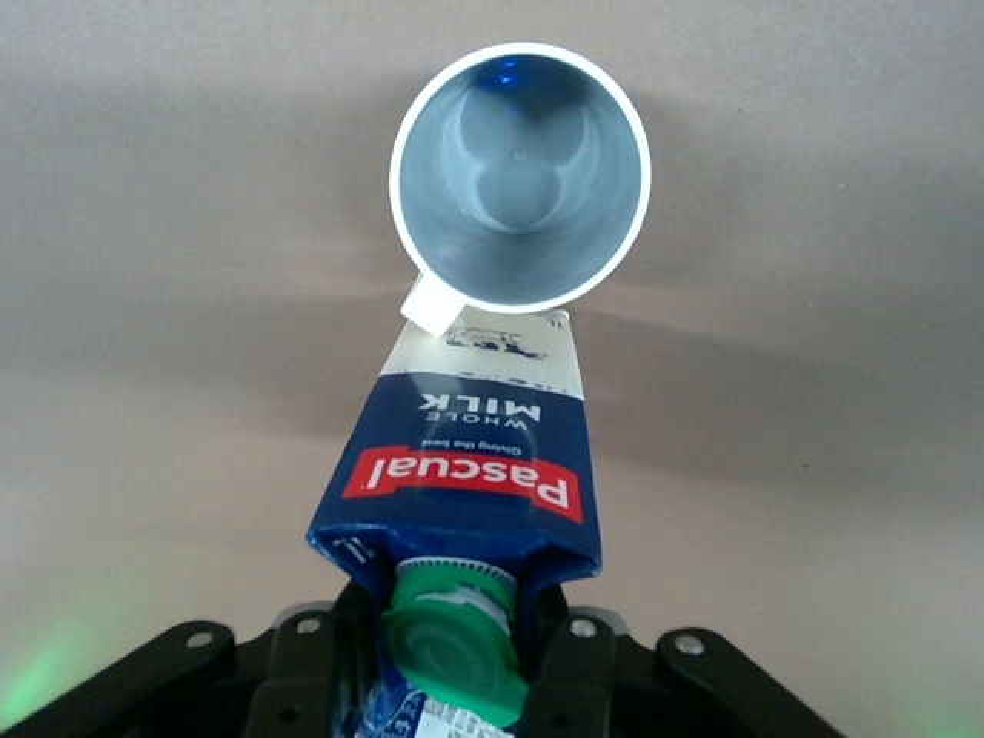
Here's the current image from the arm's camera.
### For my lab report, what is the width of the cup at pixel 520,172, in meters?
0.079

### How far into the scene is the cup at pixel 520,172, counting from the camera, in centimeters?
27.3

